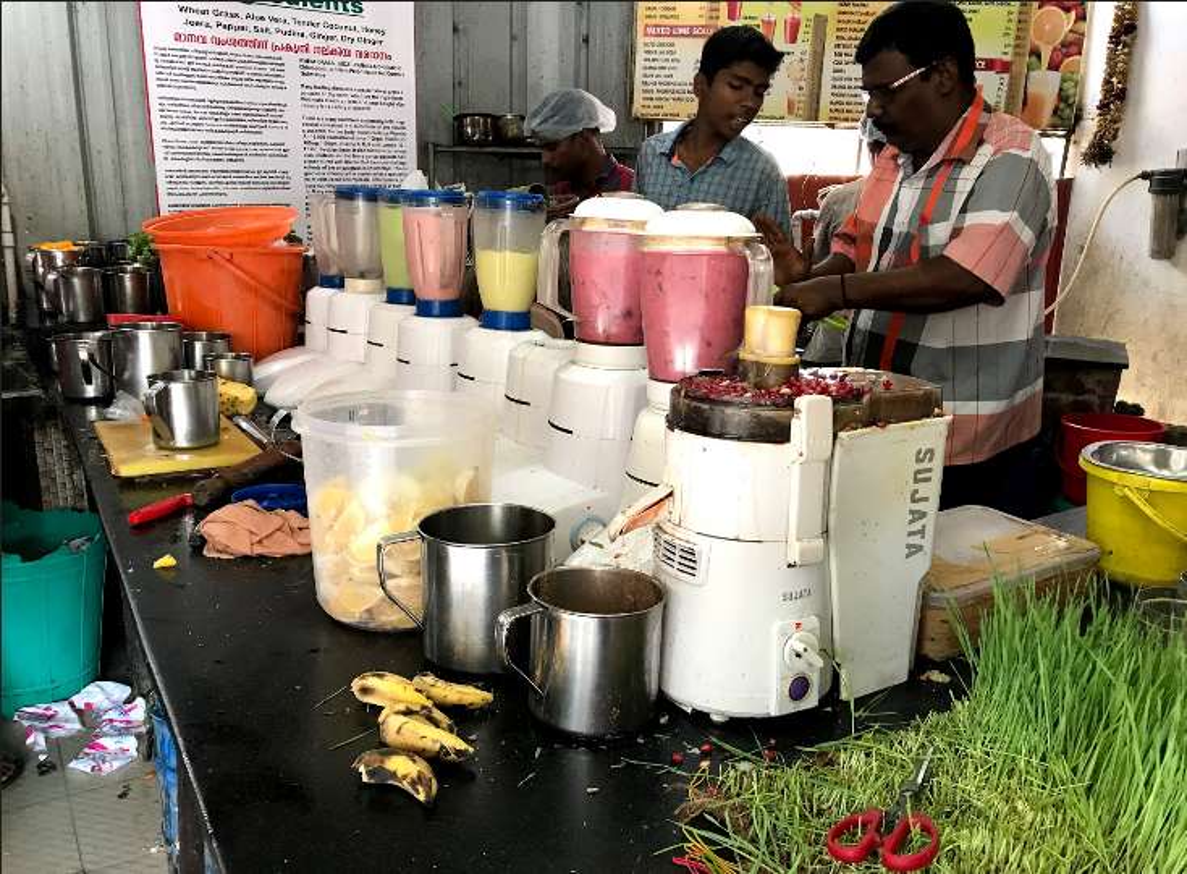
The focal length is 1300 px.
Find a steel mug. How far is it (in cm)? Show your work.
Location: (591, 648)
Opposite edges: (582, 568), (597, 735)
Apparent size = sqrt((597 - 582)^2 + (735 - 568)^2) = 168 px
Real size: about 13.8 cm
Depth = focal length * real size / apparent size = 1300 * 13.8 / 168 = 106.8 cm
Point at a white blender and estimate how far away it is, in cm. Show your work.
Location: (791, 528)
Opposite edges: (756, 716), (798, 314)
Apparent size = sqrt((798 - 756)^2 + (716 - 314)^2) = 404 px
Real size: about 33.9 cm
Depth = focal length * real size / apparent size = 1300 * 33.9 / 404 = 109.1 cm
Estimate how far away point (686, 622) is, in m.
1.093
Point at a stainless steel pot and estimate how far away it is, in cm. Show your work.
Location: (473, 577)
Opposite edges: (432, 661), (506, 504)
Apparent size = sqrt((506 - 432)^2 + (661 - 504)^2) = 174 px
Real size: about 15.5 cm
Depth = focal length * real size / apparent size = 1300 * 15.5 / 174 = 115.8 cm
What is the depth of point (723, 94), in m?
2.358
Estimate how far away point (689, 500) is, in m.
1.085
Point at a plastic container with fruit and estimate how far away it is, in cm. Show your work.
Location: (385, 489)
Opposite edges: (333, 617), (424, 392)
Apparent size = sqrt((424 - 333)^2 + (617 - 392)^2) = 243 px
Real size: about 23.5 cm
Depth = focal length * real size / apparent size = 1300 * 23.5 / 243 = 125.7 cm
